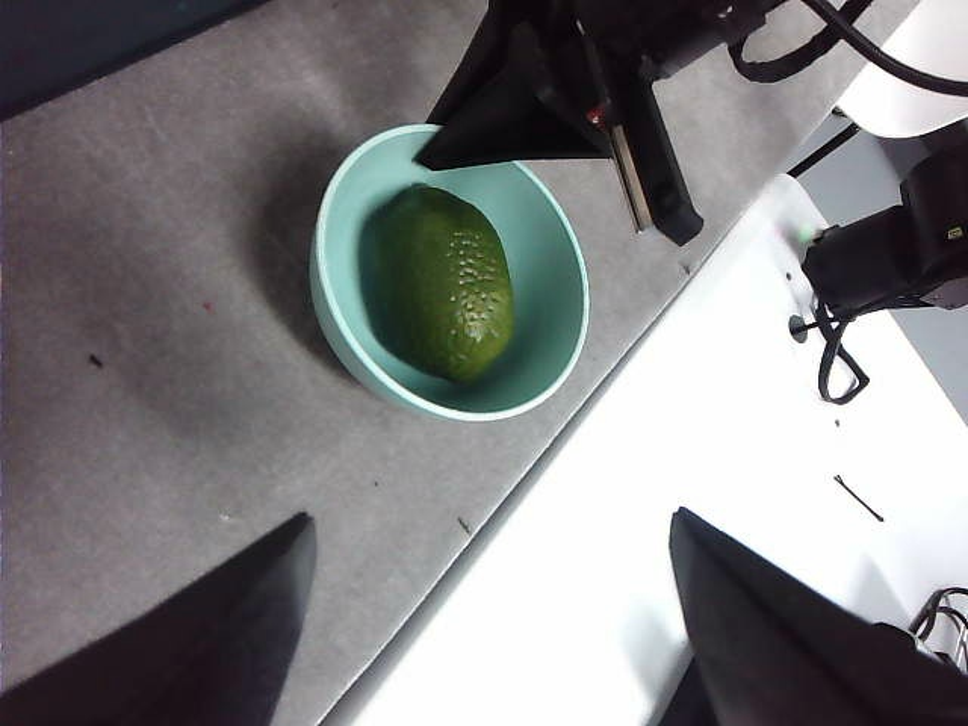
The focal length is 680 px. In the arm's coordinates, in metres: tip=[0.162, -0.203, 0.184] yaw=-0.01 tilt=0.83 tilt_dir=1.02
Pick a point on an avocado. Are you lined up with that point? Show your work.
Avocado: pixel (440, 282)
Where the gripper would land if it went straight down: (283, 565)
Offset right in the picture: about 0.037 m
Offset up in the picture: about 0.103 m
Picture right, in the arm's axes = (cos(yaw), sin(yaw)) = (cos(-0.01), sin(-0.01)) = (1.000, -0.010)
Picture up, in the arm's axes = (-sin(yaw), cos(yaw)) = (0.010, 1.000)
Move = offset right * picture right + offset up * picture up = 0.037 * (1.000, -0.010) + 0.103 * (0.010, 1.000) = (0.038, 0.103) m
New position = tip + move = (0.162, -0.203) + (0.038, 0.103) = (0.200, -0.100) m
Distance to move = sqrt(0.038^2 + 0.103^2) = 0.110 m
Lined up (within 0.02 m)? 0.110 >= 0.02, so no
